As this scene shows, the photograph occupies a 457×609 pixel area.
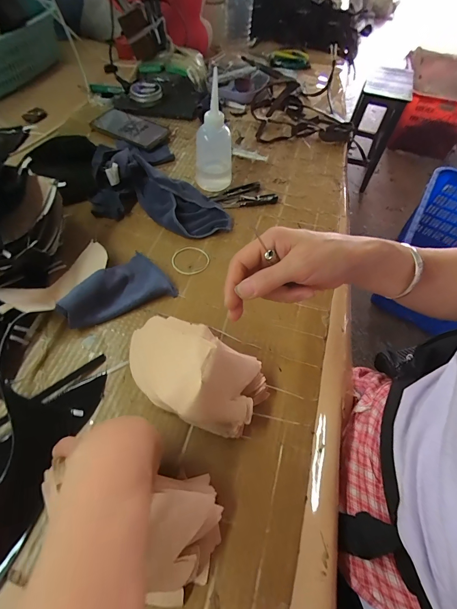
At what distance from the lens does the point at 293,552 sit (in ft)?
0.884

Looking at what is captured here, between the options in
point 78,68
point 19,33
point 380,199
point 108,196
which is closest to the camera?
point 108,196

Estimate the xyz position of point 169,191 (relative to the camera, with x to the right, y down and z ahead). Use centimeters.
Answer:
(-9.9, -19.0, 49.1)

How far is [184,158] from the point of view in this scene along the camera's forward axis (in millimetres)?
580

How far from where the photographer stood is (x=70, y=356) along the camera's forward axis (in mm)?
360

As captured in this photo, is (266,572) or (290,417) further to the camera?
(290,417)

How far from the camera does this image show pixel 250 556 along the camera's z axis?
0.876ft

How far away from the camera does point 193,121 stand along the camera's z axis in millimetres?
645

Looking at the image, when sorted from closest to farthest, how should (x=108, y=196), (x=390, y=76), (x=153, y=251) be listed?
(x=153, y=251)
(x=108, y=196)
(x=390, y=76)

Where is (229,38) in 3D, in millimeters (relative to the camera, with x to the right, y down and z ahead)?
(2, -685, 760)

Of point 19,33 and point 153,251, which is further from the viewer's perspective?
point 19,33

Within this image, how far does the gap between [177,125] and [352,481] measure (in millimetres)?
705

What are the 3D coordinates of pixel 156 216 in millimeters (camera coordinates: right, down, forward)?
(-118, -145, 477)

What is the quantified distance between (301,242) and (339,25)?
1.081 meters

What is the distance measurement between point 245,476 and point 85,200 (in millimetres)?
484

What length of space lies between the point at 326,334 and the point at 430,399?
145 mm

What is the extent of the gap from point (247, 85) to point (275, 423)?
2.414 ft

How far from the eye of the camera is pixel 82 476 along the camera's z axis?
0.162 metres

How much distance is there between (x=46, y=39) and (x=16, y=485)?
95.5cm

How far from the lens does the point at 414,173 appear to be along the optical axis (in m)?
1.878

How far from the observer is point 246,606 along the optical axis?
249 mm

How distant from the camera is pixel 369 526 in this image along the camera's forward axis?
0.876 ft

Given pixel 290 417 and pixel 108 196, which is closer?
pixel 290 417
